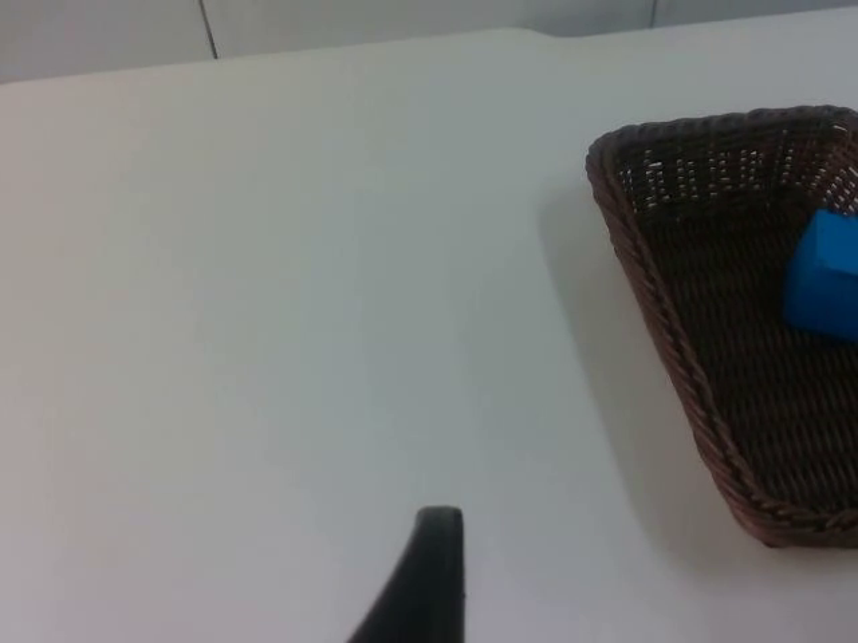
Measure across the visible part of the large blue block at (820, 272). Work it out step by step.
True span: about 7.2 cm
Endpoints: (820, 210), (820, 334)
Span in the image = 334 - 210 = 124 px
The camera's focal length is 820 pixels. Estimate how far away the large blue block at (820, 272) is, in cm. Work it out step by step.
Depth = focal length * true span / span in the image = 820 * 7.2 / 124 = 47.6 cm
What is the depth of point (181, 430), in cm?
47.5
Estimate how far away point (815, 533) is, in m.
0.35
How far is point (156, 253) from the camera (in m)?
0.57
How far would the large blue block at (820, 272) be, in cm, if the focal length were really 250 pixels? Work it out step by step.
Depth = focal length * true span / span in the image = 250 * 7.2 / 124 = 14.5 cm
